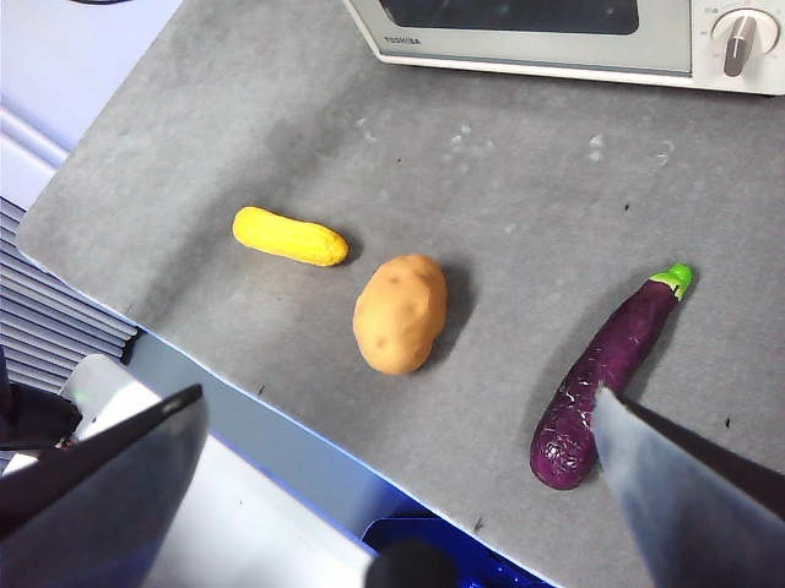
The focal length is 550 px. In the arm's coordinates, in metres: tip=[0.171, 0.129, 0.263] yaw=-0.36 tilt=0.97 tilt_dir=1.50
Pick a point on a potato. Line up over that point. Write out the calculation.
Potato: at (399, 314)
Where the gripper would land: (554, 535)
Offset right in the image ≈ -0.081 m
Offset up in the image ≈ 0.137 m
Image right, in the arm's axes = (cos(yaw), sin(yaw)) = (cos(-0.36), sin(-0.36)) = (0.936, -0.352)
Image up, in the arm's axes = (-sin(yaw), cos(yaw)) = (0.352, 0.936)
Move = offset right × image right + offset up × image up = -0.081 × (0.936, -0.352) + 0.137 × (0.352, 0.936) = (-0.028, 0.157) m
Goal = tip + move = (0.171, 0.129) + (-0.028, 0.157) = (0.143, 0.286) m
Distance to move = √((-0.028)² + 0.157²) = 0.159 m
Already lined up (within 0.02 m)? 0.159 ≥ 0.02, so no
